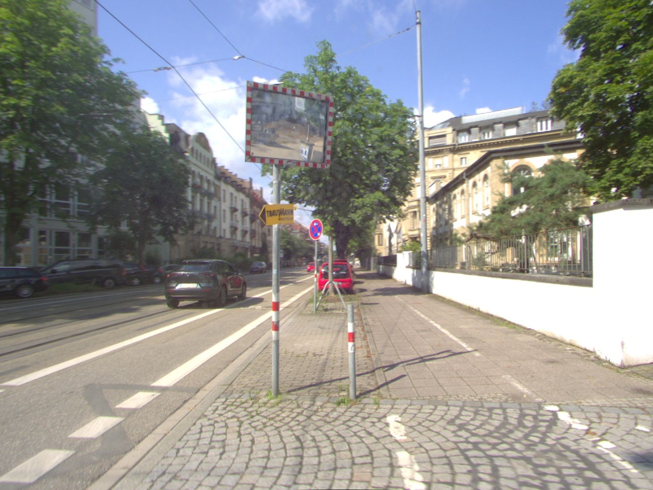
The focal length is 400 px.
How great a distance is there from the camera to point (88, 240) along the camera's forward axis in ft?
123

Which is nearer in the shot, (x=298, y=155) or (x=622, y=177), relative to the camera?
(x=298, y=155)

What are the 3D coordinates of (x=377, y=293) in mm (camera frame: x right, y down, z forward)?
(2122, 1932, 16475)

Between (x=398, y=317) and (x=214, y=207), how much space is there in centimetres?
6124

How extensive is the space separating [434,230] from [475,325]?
36870 mm

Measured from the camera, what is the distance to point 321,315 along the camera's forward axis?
10.4 metres

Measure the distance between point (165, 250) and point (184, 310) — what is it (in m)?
42.9

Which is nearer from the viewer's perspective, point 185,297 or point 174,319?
point 174,319

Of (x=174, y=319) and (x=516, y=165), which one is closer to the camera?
(x=174, y=319)

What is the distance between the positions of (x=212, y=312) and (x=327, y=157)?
8.10 m

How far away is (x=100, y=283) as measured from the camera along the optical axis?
2368cm

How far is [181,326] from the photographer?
28.7 ft

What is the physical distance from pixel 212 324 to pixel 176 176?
2861 centimetres

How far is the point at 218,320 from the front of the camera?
9768 mm

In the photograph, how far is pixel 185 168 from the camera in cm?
3787

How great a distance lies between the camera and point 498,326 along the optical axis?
758cm

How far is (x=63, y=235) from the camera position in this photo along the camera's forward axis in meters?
38.4

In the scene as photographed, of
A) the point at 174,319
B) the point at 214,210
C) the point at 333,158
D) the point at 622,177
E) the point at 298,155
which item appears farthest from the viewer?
the point at 214,210

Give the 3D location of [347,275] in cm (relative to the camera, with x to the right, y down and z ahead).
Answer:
(100, 132, 1821)

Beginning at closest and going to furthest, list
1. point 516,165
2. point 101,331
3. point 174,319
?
point 101,331
point 174,319
point 516,165

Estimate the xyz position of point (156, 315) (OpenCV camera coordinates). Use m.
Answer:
(-4.35, 1.76, 10.49)

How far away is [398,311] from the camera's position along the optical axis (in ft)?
33.9

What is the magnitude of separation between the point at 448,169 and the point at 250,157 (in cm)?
5304
